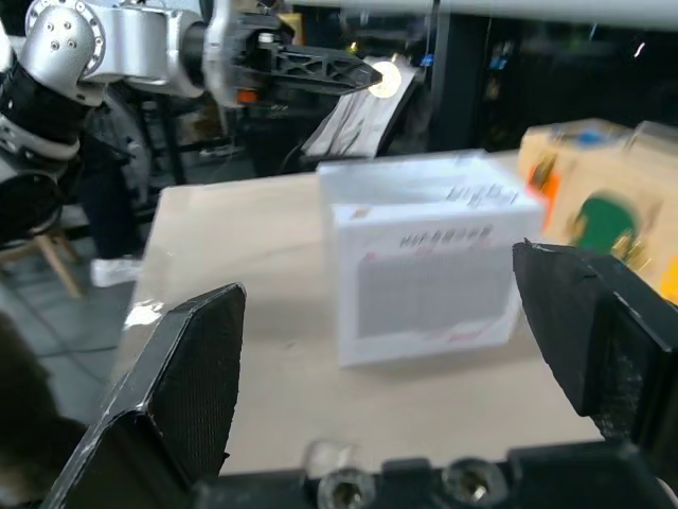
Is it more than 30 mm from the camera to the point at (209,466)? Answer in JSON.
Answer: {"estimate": true}
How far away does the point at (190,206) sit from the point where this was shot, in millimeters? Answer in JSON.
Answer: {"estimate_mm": 604}
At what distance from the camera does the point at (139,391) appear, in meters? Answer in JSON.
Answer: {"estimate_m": 0.062}
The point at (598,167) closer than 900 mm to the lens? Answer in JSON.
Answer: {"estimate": true}
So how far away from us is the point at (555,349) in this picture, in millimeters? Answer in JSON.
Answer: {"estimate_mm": 84}
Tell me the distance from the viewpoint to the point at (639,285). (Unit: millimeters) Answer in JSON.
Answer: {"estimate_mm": 69}
